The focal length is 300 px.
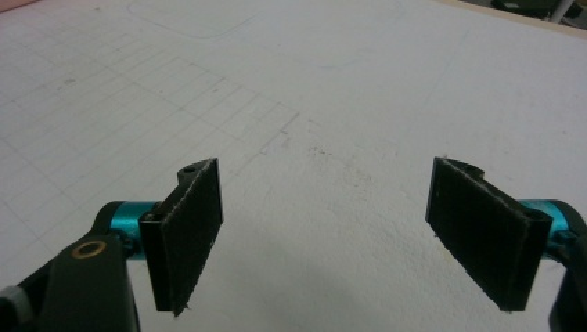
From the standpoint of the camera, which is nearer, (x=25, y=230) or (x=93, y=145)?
(x=25, y=230)

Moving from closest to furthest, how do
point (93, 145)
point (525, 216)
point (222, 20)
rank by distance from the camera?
1. point (525, 216)
2. point (93, 145)
3. point (222, 20)

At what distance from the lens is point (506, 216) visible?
0.229 ft

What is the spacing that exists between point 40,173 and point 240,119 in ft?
0.438

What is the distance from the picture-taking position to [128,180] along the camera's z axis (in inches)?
7.45

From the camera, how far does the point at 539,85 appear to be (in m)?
0.253

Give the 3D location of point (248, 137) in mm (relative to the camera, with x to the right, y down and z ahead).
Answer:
(-31, -21, 213)

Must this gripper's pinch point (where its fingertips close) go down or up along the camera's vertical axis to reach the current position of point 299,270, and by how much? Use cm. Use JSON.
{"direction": "down", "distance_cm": 4.5}

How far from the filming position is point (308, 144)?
0.209 m

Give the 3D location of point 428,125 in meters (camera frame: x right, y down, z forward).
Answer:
(0.100, -0.031, 0.221)

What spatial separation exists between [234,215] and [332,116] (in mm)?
105

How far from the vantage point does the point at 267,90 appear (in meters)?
0.246

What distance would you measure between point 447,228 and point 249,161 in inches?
5.24

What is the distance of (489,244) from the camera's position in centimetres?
7.5

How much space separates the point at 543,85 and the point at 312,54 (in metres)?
0.200

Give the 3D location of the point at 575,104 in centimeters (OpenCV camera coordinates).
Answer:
(22.5, -5.0, 23.8)

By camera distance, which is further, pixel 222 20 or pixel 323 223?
pixel 222 20

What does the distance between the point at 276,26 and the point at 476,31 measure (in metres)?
0.208

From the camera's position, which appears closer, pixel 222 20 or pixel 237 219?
pixel 237 219

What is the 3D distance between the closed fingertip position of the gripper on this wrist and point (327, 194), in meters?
0.073

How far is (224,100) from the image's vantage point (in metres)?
0.239

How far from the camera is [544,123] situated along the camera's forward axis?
0.224m

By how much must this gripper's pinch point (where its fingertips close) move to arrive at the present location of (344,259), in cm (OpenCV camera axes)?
(1.8, 4.0, 4.6)

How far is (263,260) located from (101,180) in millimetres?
117

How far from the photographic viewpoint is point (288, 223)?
17.1 centimetres

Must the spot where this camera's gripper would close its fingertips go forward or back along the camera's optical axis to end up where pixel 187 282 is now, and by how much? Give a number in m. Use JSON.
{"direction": "back", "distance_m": 0.035}

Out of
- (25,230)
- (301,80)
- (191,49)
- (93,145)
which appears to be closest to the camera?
(25,230)
